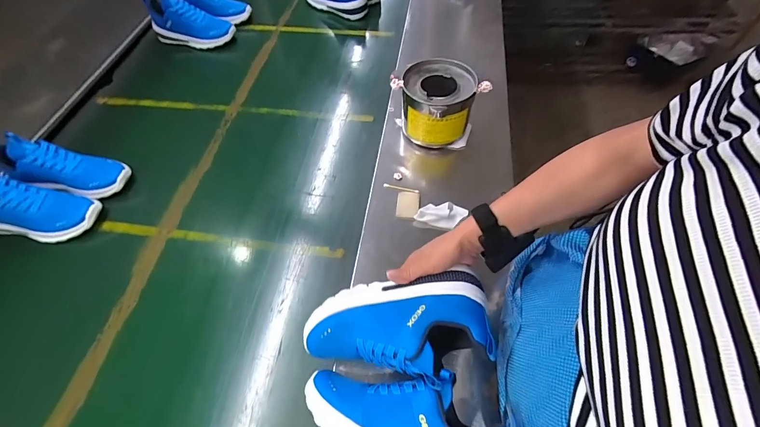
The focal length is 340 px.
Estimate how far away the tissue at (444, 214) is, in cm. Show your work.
Opposite edges: (417, 211), (466, 216)
Physical span ≈ 8.8 cm
Apparent span = √((466 - 417)² + (216 - 211)²) = 49 px
Distance = focal length · physical span / apparent span = 340 · 8.8 / 49 = 61.1 cm
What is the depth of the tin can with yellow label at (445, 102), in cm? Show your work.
Opposite edges: (439, 58), (439, 148)
Physical span ≈ 18.3 cm
Apparent span = 148 - 58 = 90 px
Distance = focal length · physical span / apparent span = 340 · 18.3 / 90 = 69.1 cm
